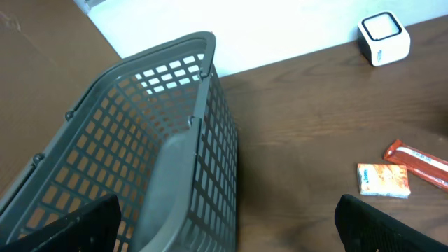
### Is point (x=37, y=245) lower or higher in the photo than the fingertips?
lower

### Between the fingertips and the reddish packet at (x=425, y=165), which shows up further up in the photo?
the reddish packet at (x=425, y=165)

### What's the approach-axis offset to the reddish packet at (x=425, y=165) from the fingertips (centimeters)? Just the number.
24.5

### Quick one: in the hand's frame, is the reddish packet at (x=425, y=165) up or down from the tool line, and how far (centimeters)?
down by 15.8

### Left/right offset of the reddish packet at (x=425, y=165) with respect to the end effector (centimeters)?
right by 34.1

